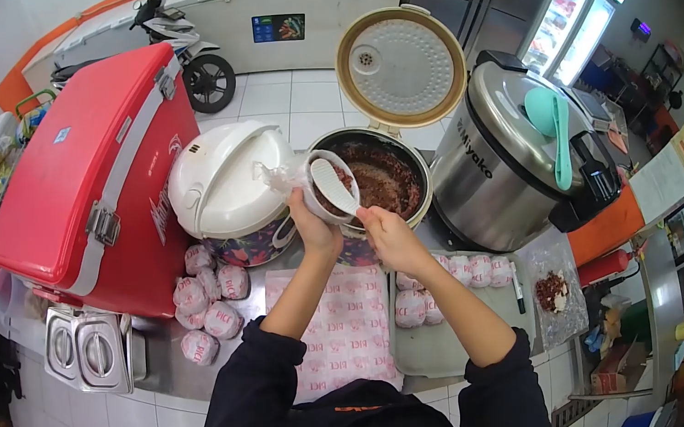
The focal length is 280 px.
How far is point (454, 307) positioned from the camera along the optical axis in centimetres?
31.2

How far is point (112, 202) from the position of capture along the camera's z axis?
0.301m

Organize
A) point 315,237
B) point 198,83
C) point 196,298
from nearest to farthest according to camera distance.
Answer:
point 315,237, point 196,298, point 198,83

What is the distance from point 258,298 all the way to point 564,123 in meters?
0.699

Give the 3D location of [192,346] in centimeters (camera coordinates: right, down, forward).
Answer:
(-30.9, 27.6, 47.7)

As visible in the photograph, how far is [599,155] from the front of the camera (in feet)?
1.262

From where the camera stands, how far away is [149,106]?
0.378 metres

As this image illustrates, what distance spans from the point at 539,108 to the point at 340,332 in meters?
0.596

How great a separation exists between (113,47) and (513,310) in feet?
10.364

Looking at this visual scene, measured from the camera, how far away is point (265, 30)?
185.0 centimetres

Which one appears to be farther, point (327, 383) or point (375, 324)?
point (375, 324)

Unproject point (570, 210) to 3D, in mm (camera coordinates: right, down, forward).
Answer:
(436, -8, 406)

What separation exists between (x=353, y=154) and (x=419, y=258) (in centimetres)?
36.2

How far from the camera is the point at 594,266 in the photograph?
1.234 meters

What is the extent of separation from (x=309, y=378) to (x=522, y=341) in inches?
16.41

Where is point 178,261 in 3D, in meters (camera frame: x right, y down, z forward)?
(-0.361, 0.105, 0.542)

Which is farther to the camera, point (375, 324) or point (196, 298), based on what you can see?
point (375, 324)

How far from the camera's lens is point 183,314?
1.659 ft

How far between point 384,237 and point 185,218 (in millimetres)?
321

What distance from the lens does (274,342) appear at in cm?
33.5

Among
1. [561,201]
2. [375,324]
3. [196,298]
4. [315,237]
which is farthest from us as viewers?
[375,324]

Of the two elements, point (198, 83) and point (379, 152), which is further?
point (198, 83)

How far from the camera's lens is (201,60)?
1845mm
